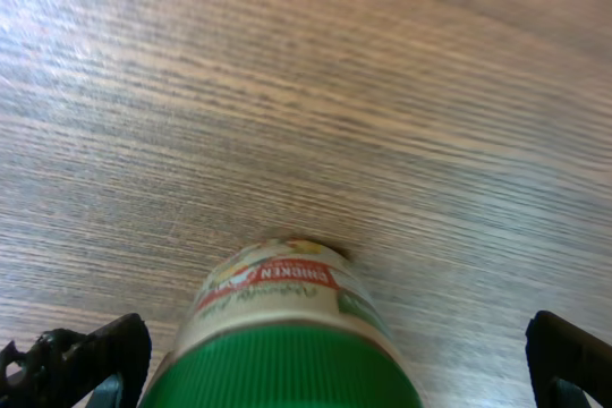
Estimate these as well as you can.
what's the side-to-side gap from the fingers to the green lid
left by 0.8 centimeters
